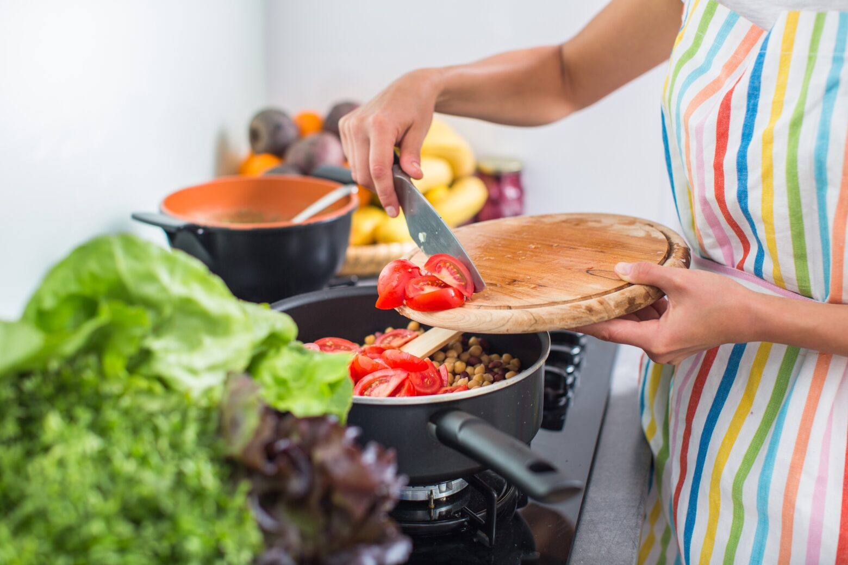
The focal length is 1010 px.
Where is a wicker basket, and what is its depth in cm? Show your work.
Location: (372, 257)
Endpoints: (338, 270), (415, 244)
Apparent size = √((415 - 338)² + (270 - 244)²) = 81 px
Actual size ≈ 11.1 cm
Depth = focal length · actual size / apparent size = 1010 · 11.1 / 81 = 138.4 cm
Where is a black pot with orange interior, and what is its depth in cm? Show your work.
Location: (260, 232)
Endpoints: (132, 215), (346, 244)
Apparent size = √((346 - 132)² + (244 - 215)²) = 216 px
Actual size ≈ 24.9 cm
Depth = focal length · actual size / apparent size = 1010 · 24.9 / 216 = 116.4 cm
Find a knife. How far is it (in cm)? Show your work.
Location: (417, 218)
Endpoints: (319, 167), (485, 284)
Apparent size = √((485 - 319)² + (284 - 167)²) = 203 px
Actual size ≈ 20.0 cm
Depth = focal length · actual size / apparent size = 1010 · 20.0 / 203 = 99.5 cm
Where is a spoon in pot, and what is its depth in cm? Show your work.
Location: (324, 202)
Endpoints: (292, 222), (355, 184)
Apparent size = √((355 - 292)² + (222 - 184)²) = 74 px
Actual size ≈ 9.0 cm
Depth = focal length · actual size / apparent size = 1010 · 9.0 / 74 = 122.8 cm
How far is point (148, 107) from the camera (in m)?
1.260
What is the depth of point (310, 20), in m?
1.652
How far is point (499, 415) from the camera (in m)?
0.840
